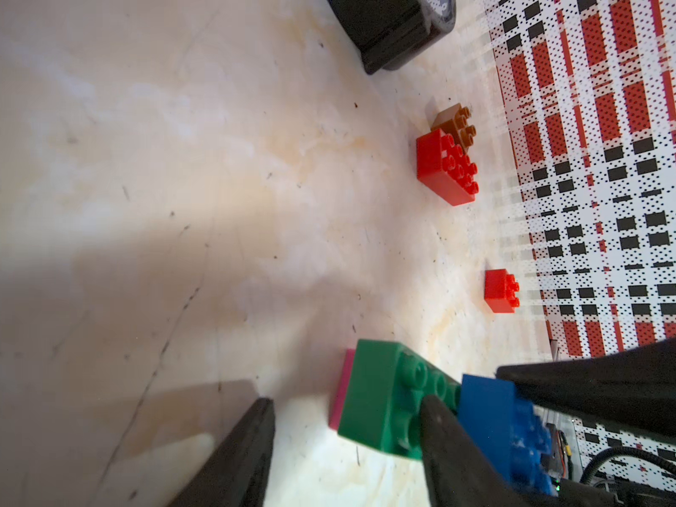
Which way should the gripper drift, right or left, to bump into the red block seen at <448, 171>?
Right.
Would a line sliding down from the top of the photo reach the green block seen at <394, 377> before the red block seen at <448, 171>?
No.
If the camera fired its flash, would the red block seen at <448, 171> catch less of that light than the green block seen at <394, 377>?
Yes.
